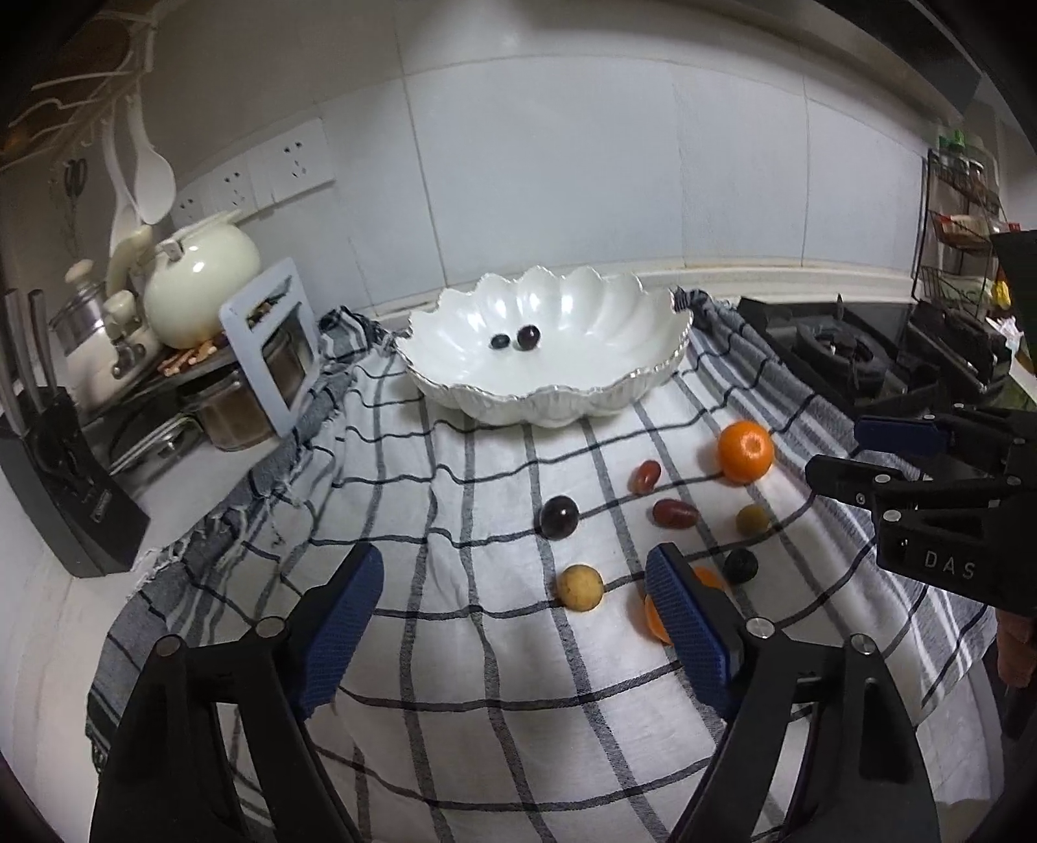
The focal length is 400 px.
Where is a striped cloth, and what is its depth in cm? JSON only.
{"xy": [487, 712], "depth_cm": 17.3}
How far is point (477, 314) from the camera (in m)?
0.457
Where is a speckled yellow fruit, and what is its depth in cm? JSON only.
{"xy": [581, 589], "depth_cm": 20.8}
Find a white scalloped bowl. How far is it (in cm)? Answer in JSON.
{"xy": [614, 338], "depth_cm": 43.2}
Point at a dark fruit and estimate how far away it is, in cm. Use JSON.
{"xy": [559, 516], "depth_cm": 25.0}
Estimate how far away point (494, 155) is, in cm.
38.9
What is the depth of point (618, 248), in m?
0.486
